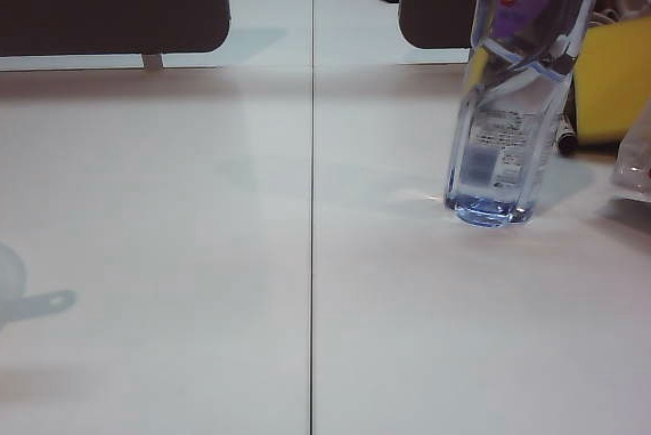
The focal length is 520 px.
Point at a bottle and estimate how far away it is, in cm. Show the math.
Pixel: (526, 40)
Edges: (464, 100), (558, 116)
Size in pixels = sqrt((558 - 464)^2 + (116 - 100)^2) = 95 px
Real size ≈ 5.7 cm
Distance from the camera = focal length * real size / size in pixels = 520 * 5.7 / 95 = 31.2 cm
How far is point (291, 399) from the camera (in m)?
0.25
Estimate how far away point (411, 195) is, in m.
0.40
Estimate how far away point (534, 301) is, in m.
0.30
